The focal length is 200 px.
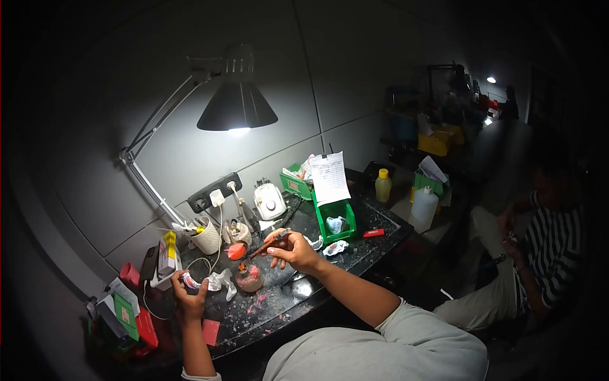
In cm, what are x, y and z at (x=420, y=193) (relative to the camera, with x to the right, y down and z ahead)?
(44.1, -2.6, 62.9)

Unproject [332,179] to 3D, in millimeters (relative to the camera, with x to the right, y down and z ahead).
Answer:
(98, -66, 611)

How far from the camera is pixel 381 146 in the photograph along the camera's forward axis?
1094mm

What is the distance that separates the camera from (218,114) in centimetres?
31.6

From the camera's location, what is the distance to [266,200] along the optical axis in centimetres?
69.2

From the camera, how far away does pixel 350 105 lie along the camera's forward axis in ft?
2.808

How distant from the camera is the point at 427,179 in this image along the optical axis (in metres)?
0.710

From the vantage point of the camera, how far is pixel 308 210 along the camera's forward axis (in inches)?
30.00

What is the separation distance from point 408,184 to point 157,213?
1187 millimetres

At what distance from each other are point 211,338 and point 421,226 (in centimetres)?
82.3

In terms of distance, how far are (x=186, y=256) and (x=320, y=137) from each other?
2.486 ft

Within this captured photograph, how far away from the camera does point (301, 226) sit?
0.649 metres

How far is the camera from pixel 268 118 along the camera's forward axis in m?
0.365

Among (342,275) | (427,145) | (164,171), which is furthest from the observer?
(427,145)

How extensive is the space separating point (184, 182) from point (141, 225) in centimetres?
25.1

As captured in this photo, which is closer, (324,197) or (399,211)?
(324,197)

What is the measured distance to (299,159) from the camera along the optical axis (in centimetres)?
82.2

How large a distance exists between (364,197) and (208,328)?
68.7cm

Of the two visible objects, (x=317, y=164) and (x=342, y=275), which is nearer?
(x=342, y=275)

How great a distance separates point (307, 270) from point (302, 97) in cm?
64.0

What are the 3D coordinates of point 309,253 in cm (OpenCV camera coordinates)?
(1.8, 11.6, 42.3)

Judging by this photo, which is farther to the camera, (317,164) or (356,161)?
(356,161)

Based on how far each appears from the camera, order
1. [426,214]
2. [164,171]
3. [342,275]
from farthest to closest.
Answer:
[426,214] > [164,171] > [342,275]
